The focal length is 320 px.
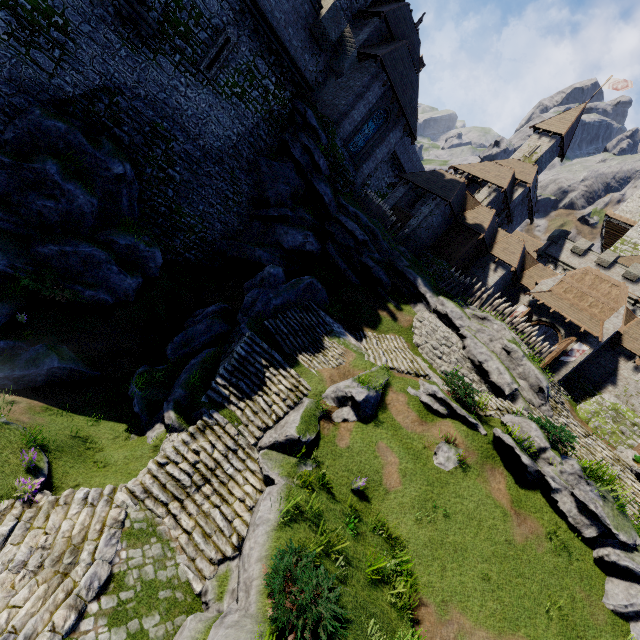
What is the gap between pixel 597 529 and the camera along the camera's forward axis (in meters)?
11.7

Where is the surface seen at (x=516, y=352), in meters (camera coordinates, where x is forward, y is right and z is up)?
(20.12, 12.36, -2.04)

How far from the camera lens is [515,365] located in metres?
20.2

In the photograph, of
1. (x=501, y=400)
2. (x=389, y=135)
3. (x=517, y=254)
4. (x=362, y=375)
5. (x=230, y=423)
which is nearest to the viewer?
(x=230, y=423)

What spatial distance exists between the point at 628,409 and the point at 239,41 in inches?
1317

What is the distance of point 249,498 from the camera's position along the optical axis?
1083 centimetres

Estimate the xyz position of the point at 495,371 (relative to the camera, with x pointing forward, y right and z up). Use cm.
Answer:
(1988, 1090, -320)

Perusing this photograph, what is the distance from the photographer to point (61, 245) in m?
14.3

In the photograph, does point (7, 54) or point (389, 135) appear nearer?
point (7, 54)

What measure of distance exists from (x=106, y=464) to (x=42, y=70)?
1694cm

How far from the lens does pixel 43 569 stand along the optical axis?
7.39 m

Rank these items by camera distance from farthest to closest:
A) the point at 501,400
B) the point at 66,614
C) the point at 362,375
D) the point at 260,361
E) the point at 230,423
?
1. the point at 501,400
2. the point at 362,375
3. the point at 260,361
4. the point at 230,423
5. the point at 66,614

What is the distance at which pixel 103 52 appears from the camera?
1466cm

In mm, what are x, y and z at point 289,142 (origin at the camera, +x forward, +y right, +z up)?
(20516, -1955, 11380)

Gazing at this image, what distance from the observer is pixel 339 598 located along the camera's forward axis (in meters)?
7.89

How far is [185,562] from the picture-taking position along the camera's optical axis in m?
8.99

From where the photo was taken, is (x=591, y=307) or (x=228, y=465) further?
(x=591, y=307)

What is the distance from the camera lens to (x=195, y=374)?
44.0 ft

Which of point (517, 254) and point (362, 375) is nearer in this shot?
point (362, 375)

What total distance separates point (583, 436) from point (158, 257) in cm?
2692

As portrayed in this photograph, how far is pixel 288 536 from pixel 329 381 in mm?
7670

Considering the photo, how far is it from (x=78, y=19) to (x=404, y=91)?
19.5 metres

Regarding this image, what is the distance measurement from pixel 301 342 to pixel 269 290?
383 centimetres
